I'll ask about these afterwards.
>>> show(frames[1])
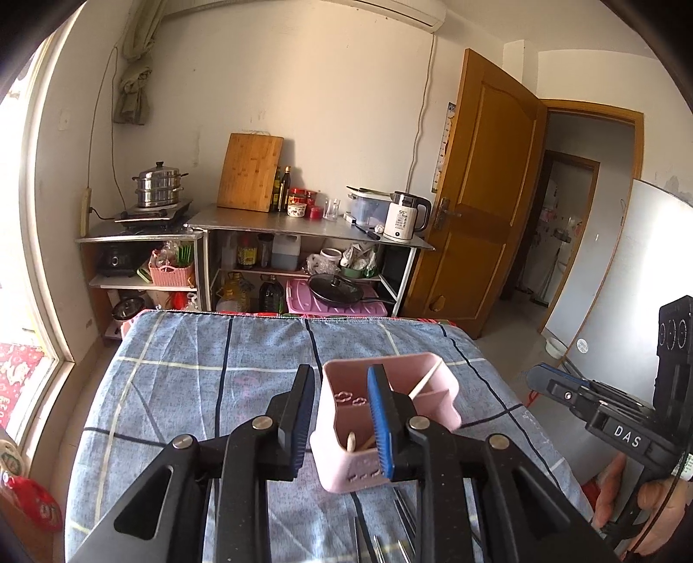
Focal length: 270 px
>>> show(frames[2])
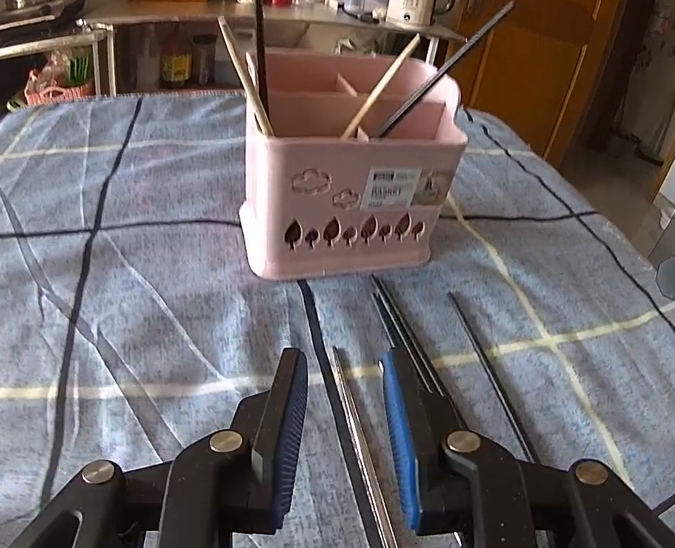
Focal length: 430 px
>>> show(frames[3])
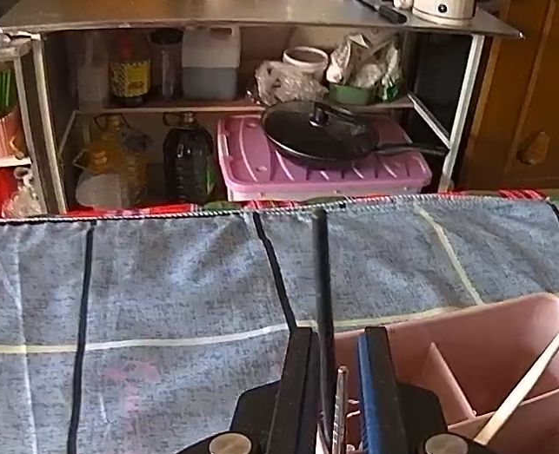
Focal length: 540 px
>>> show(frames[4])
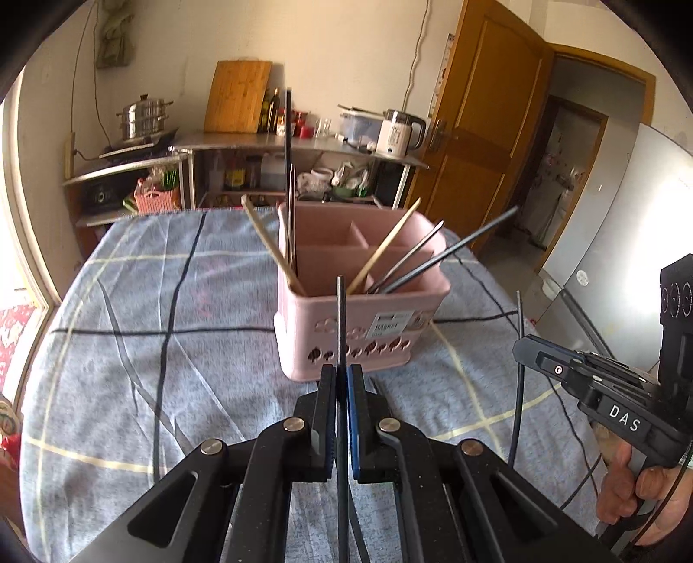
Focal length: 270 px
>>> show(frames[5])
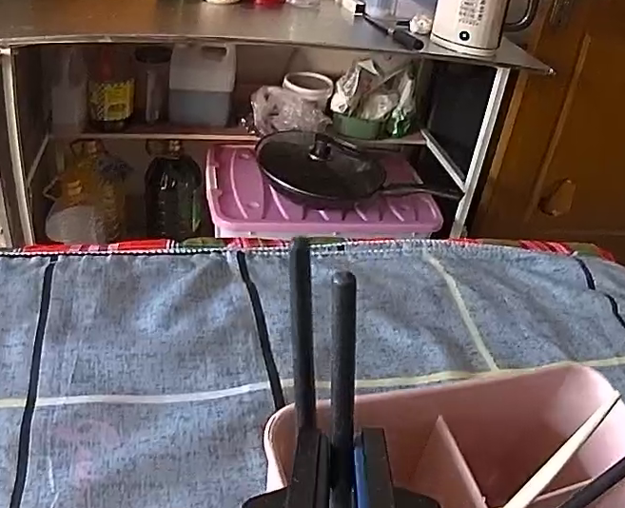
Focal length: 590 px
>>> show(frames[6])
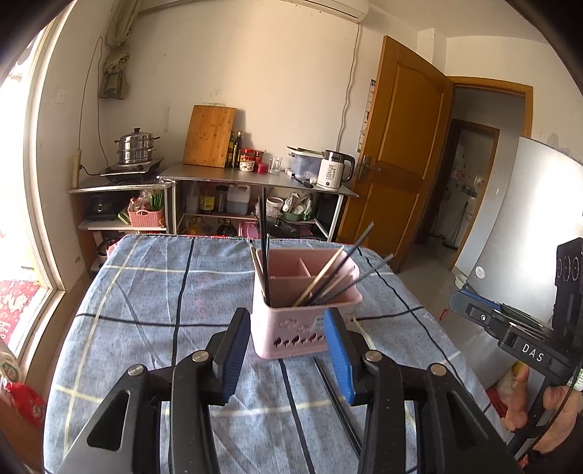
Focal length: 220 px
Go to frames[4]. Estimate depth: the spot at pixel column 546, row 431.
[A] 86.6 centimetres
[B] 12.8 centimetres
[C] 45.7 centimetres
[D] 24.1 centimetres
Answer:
D
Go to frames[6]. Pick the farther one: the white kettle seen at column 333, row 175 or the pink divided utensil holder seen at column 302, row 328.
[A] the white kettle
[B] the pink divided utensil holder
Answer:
A
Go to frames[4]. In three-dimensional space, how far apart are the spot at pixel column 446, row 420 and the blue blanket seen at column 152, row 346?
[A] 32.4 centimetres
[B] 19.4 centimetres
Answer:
A
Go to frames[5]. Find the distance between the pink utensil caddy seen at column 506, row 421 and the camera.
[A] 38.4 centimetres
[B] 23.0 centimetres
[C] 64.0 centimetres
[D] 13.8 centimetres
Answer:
B
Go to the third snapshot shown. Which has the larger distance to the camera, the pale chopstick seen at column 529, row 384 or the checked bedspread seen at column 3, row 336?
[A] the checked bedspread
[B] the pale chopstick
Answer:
A
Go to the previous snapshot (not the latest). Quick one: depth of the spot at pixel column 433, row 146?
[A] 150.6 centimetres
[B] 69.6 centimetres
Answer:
A
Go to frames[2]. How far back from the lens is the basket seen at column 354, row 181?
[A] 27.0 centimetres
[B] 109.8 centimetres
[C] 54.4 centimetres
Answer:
A
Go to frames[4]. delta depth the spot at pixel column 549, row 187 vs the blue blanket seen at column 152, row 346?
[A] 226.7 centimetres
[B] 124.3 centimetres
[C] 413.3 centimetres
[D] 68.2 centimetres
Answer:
A
